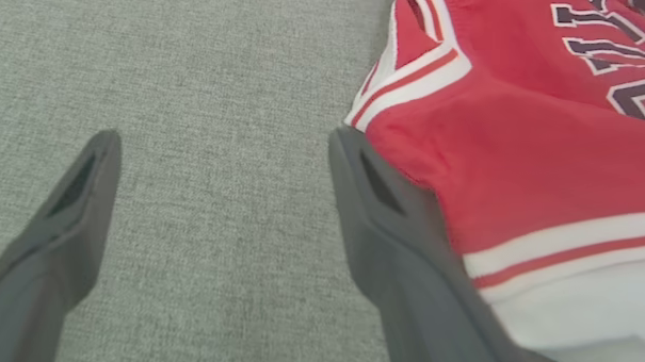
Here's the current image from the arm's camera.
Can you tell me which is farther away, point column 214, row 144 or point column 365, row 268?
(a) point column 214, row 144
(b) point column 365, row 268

a

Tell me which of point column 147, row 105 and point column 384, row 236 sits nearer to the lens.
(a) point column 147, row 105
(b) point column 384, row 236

b

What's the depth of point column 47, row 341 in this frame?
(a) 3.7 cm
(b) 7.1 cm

b

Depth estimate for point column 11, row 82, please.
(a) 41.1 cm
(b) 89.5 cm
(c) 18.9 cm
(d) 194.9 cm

c

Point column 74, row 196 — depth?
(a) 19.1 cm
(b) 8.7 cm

b

